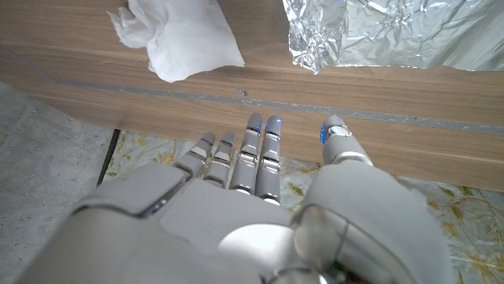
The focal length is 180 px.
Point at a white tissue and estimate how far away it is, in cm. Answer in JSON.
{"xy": [181, 28], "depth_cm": 18.7}
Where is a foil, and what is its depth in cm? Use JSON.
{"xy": [422, 34], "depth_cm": 15.4}
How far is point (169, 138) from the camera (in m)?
0.589
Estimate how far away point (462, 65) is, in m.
0.173
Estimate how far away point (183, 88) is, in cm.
30.7
